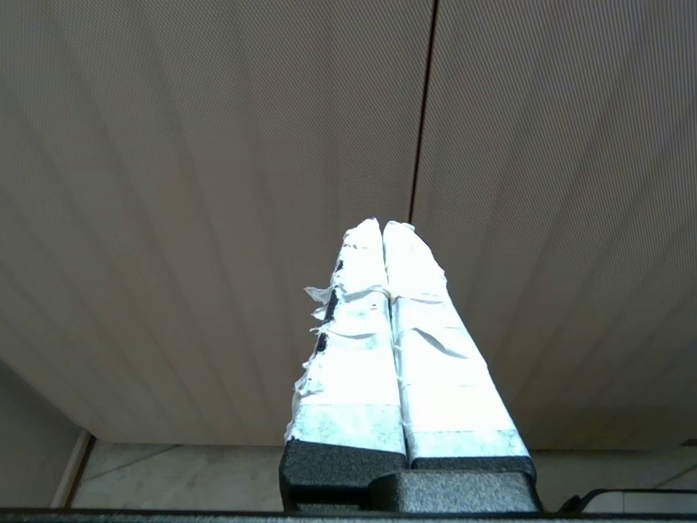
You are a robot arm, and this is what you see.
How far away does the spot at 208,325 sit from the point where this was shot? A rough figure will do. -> ~17 inches
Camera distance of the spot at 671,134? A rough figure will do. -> ~11 inches
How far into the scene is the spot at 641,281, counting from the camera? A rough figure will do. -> ~15 inches
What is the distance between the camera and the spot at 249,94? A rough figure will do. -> ~10 inches
